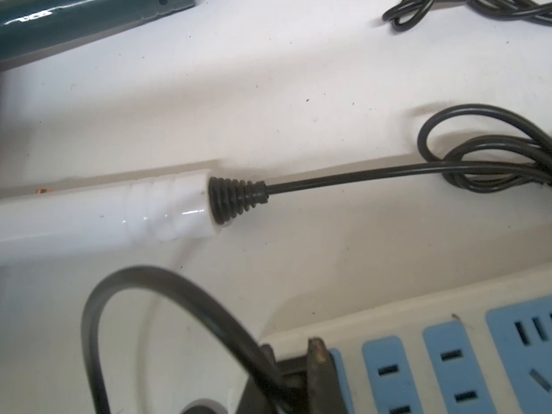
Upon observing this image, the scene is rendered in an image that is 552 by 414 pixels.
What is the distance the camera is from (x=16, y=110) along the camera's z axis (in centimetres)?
23.7

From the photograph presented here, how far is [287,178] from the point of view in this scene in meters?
0.17

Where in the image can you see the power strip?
(498, 346)

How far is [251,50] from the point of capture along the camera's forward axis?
0.21m

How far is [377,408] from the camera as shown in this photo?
4.41 inches

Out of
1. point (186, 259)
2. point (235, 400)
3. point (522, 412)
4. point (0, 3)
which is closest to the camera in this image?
point (522, 412)

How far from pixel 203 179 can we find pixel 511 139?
5.87 inches

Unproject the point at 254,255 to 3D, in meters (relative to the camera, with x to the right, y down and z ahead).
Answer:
(-0.012, 0.024, 0.167)

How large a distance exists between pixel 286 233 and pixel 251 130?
0.07 m

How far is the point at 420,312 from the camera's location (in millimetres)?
119

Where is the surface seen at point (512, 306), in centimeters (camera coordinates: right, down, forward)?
(8.9, 3.5, 11.2)

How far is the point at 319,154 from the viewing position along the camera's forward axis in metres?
0.17

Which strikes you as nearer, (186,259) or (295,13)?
(186,259)

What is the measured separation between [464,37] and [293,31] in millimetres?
109

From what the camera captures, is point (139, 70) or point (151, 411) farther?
point (139, 70)

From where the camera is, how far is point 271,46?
20.4cm

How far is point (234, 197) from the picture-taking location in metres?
0.16

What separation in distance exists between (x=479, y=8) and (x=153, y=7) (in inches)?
8.48
